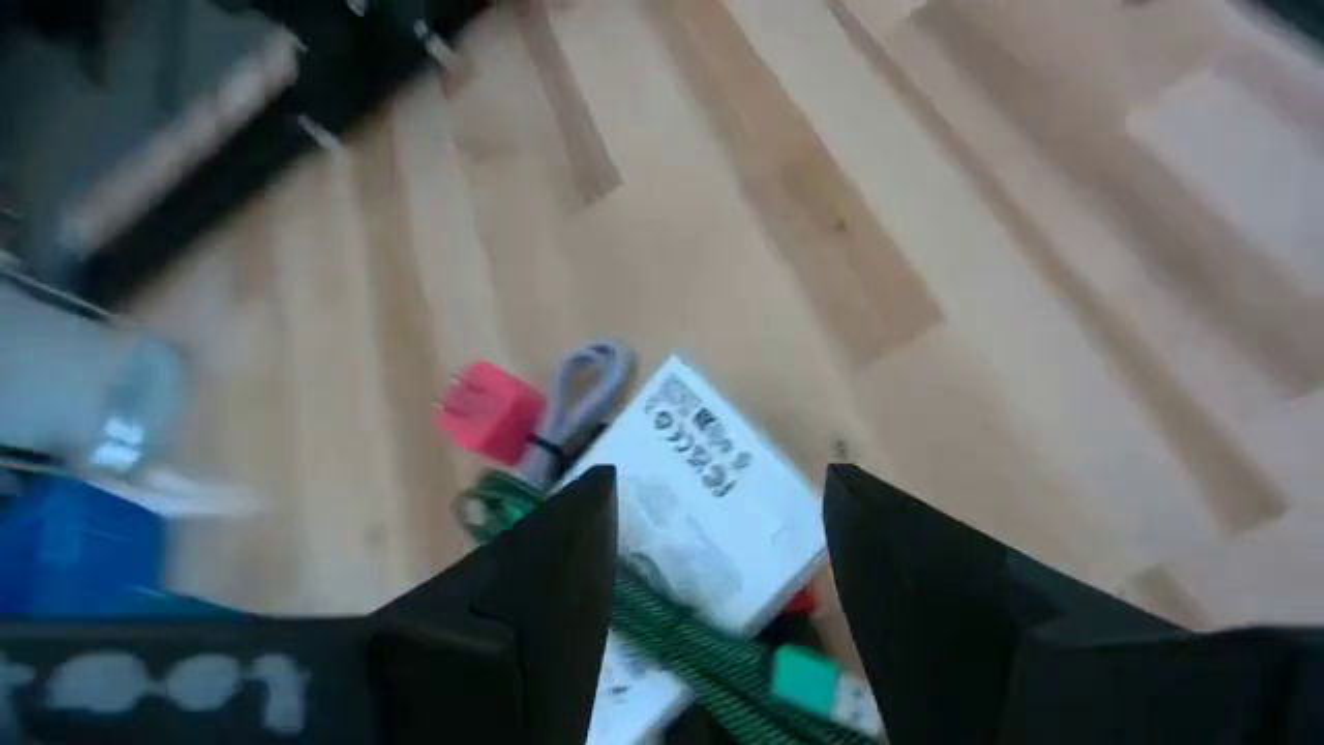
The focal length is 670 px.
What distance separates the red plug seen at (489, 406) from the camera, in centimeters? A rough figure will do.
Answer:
28 centimeters
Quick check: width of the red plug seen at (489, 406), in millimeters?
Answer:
40 millimeters
